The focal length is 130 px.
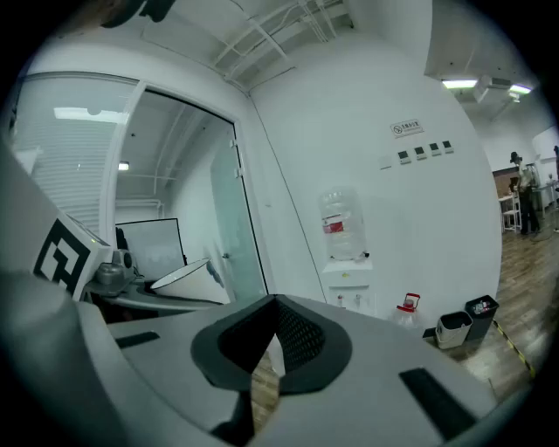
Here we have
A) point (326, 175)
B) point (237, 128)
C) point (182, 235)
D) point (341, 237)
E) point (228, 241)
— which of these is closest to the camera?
point (341, 237)

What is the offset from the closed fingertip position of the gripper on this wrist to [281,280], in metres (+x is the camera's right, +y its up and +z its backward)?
(0.027, -0.449, -1.034)

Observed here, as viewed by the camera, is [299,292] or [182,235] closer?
[299,292]

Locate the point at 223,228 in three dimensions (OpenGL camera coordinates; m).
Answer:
(-0.704, -0.039, -1.578)

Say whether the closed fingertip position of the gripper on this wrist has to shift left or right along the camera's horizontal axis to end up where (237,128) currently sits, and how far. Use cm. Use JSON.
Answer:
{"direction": "left", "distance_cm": 41.3}

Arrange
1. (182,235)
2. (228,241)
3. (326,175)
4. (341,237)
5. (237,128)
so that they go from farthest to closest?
(182,235) → (228,241) → (237,128) → (326,175) → (341,237)

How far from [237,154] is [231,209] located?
54.0 centimetres

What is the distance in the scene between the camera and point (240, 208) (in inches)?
45.19

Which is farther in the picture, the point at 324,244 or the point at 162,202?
the point at 162,202

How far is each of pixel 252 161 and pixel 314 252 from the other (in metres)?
0.994

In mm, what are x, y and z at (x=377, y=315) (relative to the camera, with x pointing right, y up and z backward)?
(808, -745, -810)

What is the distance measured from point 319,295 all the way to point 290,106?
181.4 centimetres

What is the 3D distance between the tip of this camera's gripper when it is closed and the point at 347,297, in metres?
0.857

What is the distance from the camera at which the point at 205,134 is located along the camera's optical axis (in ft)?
6.048

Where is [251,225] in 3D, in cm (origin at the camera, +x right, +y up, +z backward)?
(-22.2, -0.4, -105.0)

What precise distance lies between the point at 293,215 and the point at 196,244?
2.014 meters

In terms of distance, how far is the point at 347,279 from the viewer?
696 millimetres

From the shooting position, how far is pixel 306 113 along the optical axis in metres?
0.976

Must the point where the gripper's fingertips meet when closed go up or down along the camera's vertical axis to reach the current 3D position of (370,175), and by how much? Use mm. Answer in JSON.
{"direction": "up", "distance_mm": 407}

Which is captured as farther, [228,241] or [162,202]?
[162,202]

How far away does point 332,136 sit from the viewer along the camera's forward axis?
0.900 metres

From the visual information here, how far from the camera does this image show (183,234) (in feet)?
8.218

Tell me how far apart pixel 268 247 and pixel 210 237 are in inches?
47.66

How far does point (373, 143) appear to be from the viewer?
2.488 feet

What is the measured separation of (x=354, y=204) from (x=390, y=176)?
1.328 ft

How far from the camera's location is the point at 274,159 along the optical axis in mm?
1181

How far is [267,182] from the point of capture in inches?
48.91
